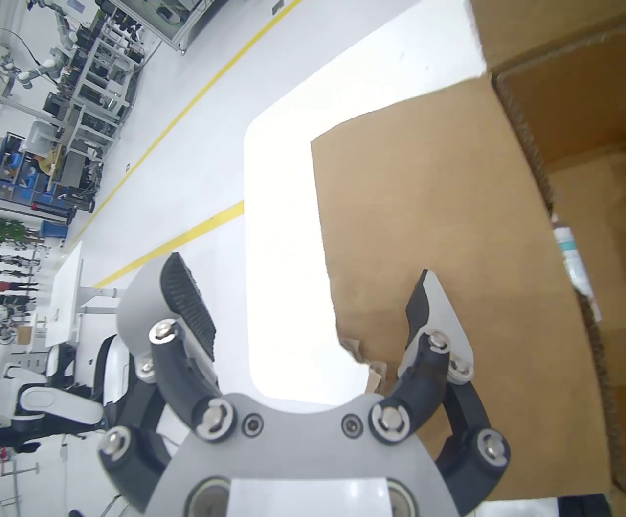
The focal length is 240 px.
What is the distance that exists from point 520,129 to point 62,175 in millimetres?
5721

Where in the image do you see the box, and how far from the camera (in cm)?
(440,195), 13.2 cm

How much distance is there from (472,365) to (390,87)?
1.345ft

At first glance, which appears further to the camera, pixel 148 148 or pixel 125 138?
pixel 125 138

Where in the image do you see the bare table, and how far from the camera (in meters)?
(278, 195), 0.453 meters

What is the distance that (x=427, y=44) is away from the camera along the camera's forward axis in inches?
12.64

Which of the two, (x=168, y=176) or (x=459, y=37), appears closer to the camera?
(x=459, y=37)

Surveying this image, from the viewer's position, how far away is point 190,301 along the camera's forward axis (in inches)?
3.95

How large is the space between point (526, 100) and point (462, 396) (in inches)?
7.91

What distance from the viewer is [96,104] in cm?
341.3

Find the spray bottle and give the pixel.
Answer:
[570,249]

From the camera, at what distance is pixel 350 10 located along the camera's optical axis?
1263mm

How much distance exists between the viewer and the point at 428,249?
13.0cm

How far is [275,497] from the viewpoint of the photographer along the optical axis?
0.147ft

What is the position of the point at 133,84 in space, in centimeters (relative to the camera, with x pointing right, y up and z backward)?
(-291.3, 300.6, -371.3)

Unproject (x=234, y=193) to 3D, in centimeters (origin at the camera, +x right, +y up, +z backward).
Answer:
(-48.3, 47.2, -161.5)

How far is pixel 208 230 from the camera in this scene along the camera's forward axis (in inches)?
67.83

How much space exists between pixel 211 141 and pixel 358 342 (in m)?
2.221

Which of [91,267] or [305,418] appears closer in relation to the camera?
[305,418]

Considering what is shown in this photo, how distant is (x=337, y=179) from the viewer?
15.8 cm
